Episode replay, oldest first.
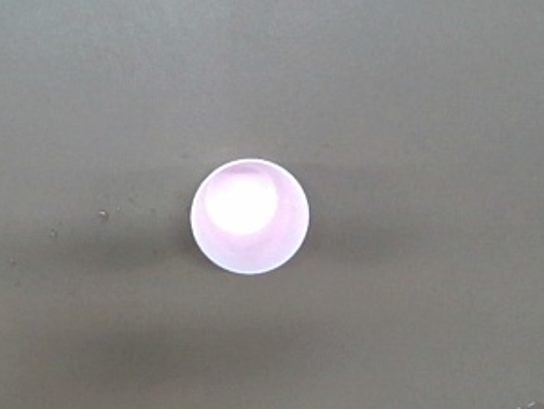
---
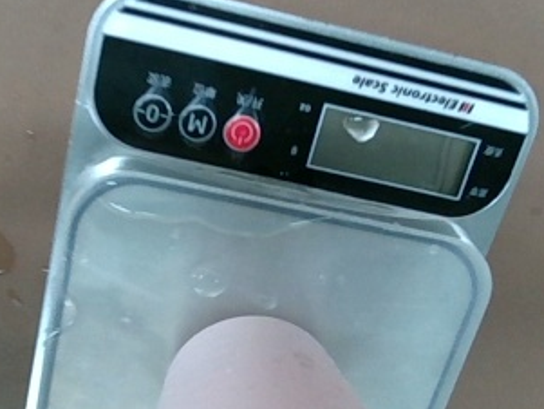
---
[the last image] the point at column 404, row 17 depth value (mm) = 240
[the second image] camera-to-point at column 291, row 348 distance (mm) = 212
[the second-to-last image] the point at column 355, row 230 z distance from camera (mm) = 552
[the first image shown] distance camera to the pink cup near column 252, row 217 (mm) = 523
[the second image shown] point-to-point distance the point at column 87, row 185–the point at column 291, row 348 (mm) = 80
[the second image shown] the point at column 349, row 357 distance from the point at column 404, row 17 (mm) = 116
